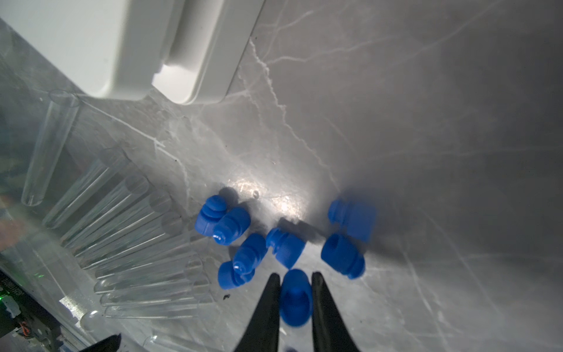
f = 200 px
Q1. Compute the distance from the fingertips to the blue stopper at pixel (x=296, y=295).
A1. 1.0 cm.

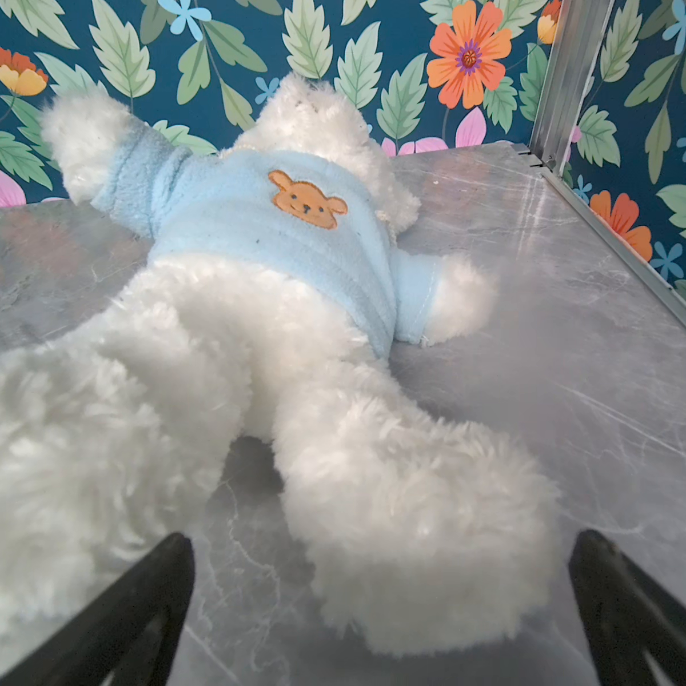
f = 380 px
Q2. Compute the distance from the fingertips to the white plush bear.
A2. 8.1 cm.

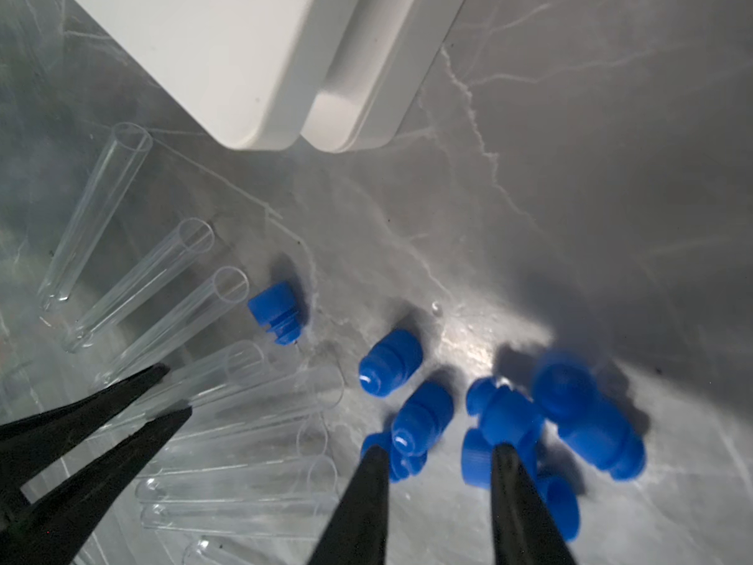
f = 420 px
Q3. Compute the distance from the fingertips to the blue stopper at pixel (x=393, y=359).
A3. 4.0 cm.

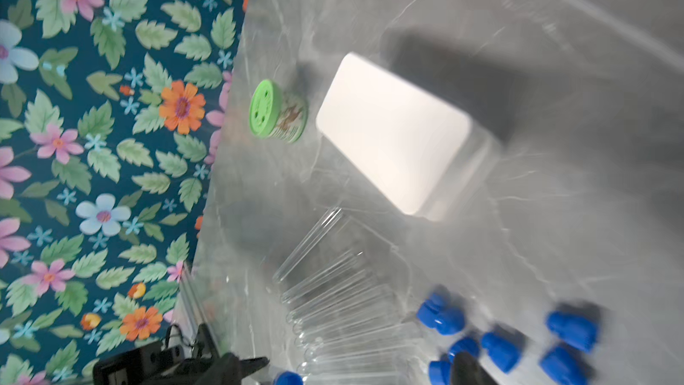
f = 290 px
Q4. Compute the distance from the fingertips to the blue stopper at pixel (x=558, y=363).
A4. 13.1 cm.

